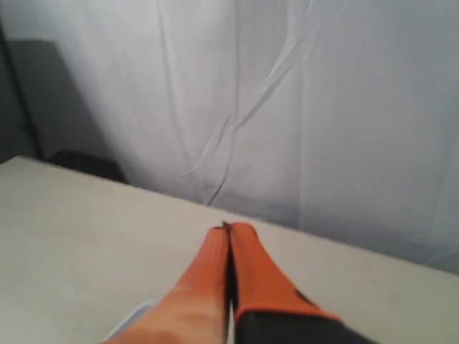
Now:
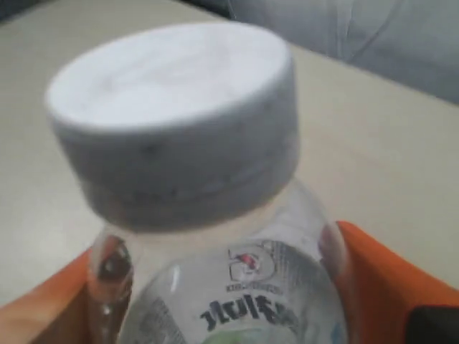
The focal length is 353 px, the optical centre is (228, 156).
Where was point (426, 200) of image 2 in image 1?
hidden
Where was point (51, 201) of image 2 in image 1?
out of view
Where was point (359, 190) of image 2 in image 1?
hidden
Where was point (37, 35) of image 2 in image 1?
out of view
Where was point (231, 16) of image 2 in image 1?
[123, 176]
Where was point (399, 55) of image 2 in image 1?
[238, 197]
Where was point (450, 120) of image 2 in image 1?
[274, 238]
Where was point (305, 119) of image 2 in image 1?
[177, 254]
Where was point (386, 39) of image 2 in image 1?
[228, 188]
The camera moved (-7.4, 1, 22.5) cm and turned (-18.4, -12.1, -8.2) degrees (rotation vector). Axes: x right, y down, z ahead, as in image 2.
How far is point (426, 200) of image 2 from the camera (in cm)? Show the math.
Match in image 1: hidden, so can't triangulate
Estimated depth: about 43.4 cm
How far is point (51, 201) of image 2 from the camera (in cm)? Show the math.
Match in image 1: out of view, so can't triangulate
Estimated depth: about 43.3 cm
